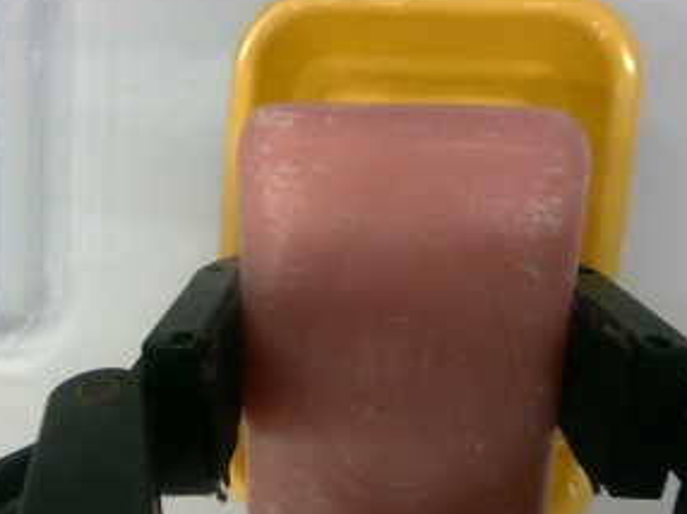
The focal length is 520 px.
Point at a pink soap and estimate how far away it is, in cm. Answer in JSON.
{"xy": [414, 202], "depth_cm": 7.6}
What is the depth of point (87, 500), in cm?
5.0
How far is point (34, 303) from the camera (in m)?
0.18
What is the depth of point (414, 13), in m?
0.12
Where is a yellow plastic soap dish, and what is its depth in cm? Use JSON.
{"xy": [515, 46], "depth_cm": 12.6}
